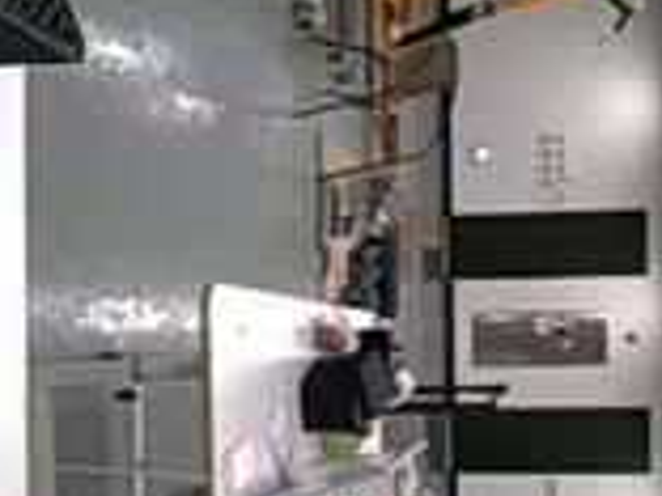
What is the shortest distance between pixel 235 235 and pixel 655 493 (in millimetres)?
6159

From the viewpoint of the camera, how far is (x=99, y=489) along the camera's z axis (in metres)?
2.41

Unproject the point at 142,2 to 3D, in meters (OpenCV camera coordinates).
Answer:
(-0.582, -0.769, 3.008)

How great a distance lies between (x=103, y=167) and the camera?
8.810ft

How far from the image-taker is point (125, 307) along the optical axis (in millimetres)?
2708

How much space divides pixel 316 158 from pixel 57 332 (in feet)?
8.44

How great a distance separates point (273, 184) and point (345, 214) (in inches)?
48.59

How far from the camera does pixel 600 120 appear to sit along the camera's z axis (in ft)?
27.53

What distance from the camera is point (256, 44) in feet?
13.27

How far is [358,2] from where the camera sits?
5.70 m

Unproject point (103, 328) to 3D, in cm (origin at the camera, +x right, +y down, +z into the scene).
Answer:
(-61.8, 22.7, 258.8)

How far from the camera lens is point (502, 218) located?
847.5cm

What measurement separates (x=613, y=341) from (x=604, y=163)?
5.420ft

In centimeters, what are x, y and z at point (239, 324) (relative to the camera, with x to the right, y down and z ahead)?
(-13.1, 11.4, 137.0)

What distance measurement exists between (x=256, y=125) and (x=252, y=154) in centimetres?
14.8

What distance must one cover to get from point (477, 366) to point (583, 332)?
3.382 feet

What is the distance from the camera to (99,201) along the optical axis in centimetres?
262.9

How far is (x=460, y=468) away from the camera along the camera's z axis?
27.647ft
